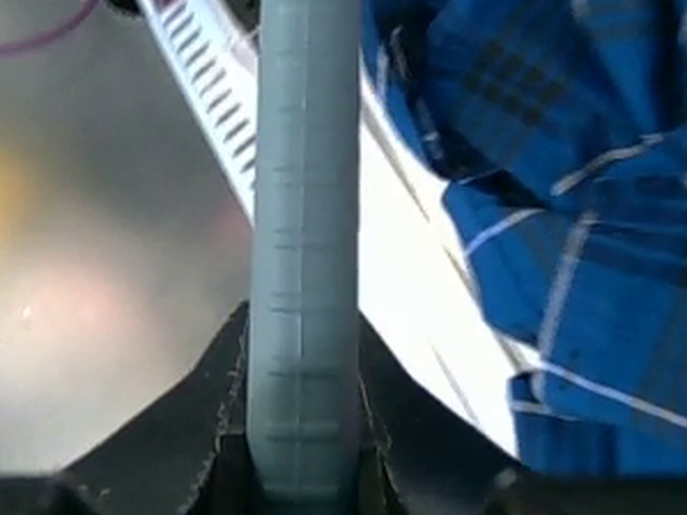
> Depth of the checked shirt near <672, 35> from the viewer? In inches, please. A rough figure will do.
12 in, roughly.
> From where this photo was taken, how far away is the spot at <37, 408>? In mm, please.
Close to 538 mm.
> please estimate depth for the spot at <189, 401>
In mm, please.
Approximately 101 mm.
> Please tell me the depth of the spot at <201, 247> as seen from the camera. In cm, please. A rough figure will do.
Somewhere near 49 cm.
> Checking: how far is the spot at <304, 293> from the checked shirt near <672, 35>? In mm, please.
Around 267 mm, point to point.
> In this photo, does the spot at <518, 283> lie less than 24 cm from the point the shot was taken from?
No
